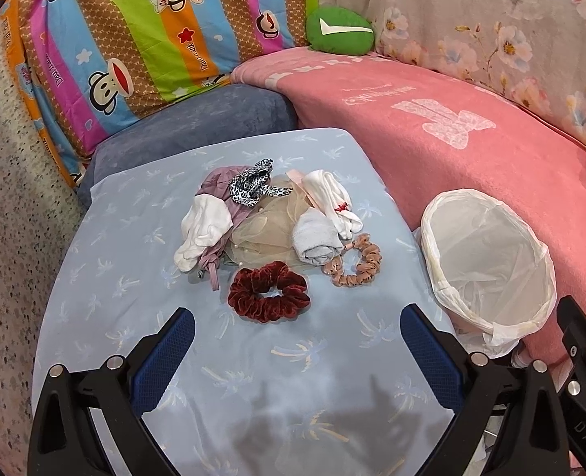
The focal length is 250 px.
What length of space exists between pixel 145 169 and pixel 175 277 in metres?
0.378

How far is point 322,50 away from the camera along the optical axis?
1003 mm

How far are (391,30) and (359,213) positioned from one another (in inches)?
42.49

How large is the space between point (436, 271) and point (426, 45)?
108.3 cm

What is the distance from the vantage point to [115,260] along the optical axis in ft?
1.163

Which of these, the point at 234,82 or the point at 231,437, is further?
the point at 234,82

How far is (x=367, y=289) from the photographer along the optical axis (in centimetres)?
28.1

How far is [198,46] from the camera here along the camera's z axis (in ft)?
2.435

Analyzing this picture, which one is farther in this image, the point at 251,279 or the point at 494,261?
the point at 494,261

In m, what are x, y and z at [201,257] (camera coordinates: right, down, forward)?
(-0.106, 0.023, 0.278)

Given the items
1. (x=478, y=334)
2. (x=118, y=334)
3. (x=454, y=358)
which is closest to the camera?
(x=454, y=358)

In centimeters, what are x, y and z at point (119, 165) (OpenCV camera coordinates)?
(-51.0, -21.0, 58.8)

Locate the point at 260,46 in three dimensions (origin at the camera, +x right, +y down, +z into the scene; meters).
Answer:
(-0.156, -0.878, 0.902)

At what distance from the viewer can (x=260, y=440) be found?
185 millimetres

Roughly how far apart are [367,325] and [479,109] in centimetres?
70.8

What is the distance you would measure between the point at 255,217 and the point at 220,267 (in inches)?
3.35

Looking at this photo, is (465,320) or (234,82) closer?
(465,320)

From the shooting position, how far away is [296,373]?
231 millimetres

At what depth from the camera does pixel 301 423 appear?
195 mm

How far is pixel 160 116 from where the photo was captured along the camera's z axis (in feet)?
2.643

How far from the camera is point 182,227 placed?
1.122 ft

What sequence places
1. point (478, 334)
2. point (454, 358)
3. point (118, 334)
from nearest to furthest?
point (454, 358) → point (478, 334) → point (118, 334)

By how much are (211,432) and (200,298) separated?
16.5cm
